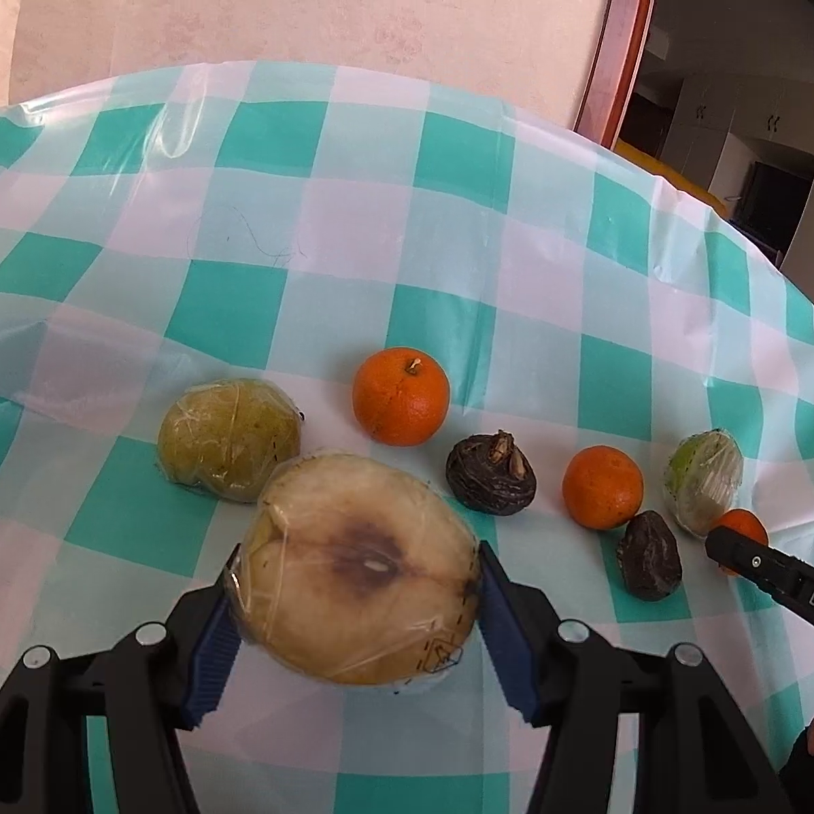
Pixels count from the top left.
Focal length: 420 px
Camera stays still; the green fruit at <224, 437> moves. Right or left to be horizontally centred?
Right.
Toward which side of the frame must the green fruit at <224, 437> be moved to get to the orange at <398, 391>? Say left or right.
Right.
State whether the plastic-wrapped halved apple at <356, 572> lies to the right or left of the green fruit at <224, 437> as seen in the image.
Right.
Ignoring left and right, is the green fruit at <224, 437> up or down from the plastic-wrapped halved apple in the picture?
Up.
